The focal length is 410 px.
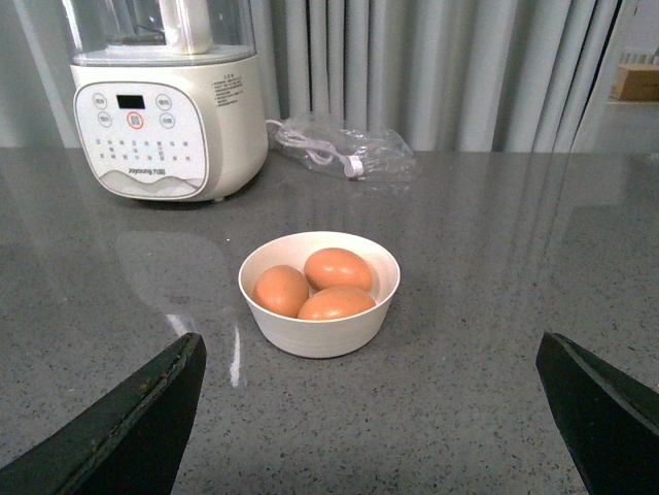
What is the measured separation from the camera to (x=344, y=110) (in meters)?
0.70

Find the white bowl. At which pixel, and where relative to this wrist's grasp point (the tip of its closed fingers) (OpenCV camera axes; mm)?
(320,332), offset (-14, 29, 165)

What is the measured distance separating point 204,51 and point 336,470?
0.43 m

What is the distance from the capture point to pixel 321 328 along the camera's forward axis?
0.858ft

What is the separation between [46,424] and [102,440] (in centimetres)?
23.6

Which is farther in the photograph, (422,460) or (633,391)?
(422,460)

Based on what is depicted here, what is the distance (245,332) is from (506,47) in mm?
597

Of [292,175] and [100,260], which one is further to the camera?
[292,175]

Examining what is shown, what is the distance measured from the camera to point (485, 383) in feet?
0.89

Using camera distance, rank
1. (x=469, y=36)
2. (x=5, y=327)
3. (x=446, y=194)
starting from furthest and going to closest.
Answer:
(x=469, y=36) → (x=446, y=194) → (x=5, y=327)

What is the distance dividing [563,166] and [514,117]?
0.395 feet

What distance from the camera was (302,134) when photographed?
2.267ft

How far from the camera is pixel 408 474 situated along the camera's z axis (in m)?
0.22

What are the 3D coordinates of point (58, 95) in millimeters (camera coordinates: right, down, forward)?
(-469, -271, 699)

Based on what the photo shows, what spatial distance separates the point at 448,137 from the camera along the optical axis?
73.8 centimetres

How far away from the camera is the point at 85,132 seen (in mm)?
457

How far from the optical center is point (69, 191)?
57.8 cm

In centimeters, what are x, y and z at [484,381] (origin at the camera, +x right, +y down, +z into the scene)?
(10.2, 8.5, 27.1)
